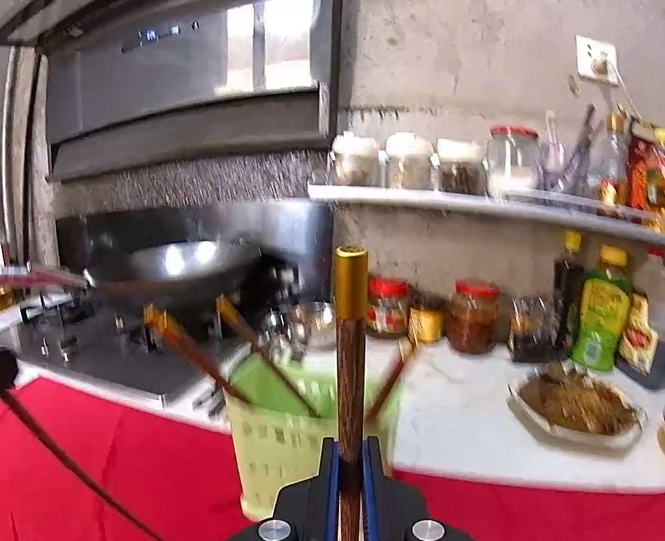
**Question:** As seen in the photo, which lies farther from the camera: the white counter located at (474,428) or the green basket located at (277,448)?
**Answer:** the white counter

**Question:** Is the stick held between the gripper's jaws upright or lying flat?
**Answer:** Upright

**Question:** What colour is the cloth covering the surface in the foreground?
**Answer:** Red

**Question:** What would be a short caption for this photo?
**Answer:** Gripper holding a chopstick in a kitchen

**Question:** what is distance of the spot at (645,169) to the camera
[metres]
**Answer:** 0.557 m

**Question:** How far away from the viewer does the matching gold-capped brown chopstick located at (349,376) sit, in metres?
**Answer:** 0.096 m

